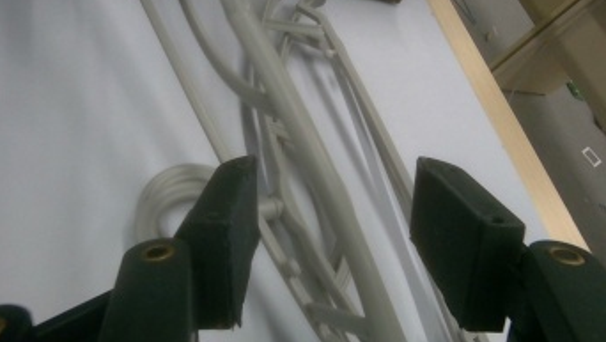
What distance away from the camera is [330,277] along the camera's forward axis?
23.2 cm

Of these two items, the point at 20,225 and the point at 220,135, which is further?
the point at 220,135

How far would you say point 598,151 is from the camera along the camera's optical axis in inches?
78.49

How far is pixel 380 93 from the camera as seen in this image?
0.37 metres

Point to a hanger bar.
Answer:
[316,167]

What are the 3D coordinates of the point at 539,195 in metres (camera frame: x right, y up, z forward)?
(0.262, -0.027, 0.427)

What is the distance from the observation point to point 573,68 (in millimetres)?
1464

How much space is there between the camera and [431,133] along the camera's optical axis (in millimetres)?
371

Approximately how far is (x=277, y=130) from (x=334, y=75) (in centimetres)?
10.5

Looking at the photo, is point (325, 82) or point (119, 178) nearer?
point (119, 178)

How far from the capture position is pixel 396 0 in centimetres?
45.5

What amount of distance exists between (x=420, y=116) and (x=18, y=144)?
322 mm

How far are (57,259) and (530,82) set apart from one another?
2129 millimetres

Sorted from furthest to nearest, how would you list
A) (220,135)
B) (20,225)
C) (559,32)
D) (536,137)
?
(536,137), (559,32), (220,135), (20,225)

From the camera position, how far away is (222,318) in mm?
73

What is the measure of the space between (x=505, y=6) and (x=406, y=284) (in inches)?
100.45

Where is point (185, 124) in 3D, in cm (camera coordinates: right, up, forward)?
(-8.0, 3.1, 25.9)

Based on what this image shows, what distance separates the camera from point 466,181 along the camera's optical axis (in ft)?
0.28
